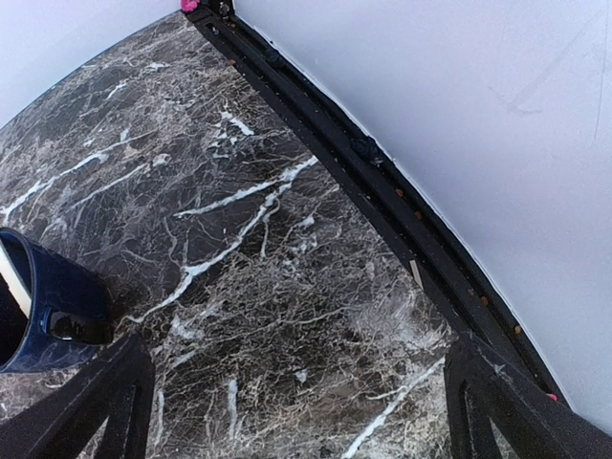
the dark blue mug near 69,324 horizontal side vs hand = left
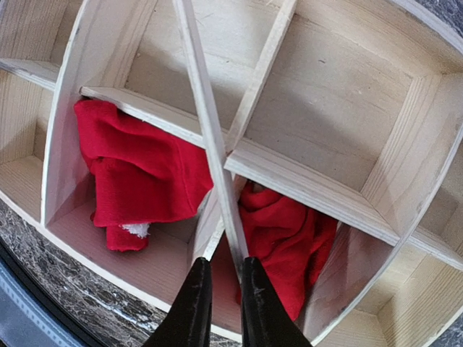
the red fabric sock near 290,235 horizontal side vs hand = right
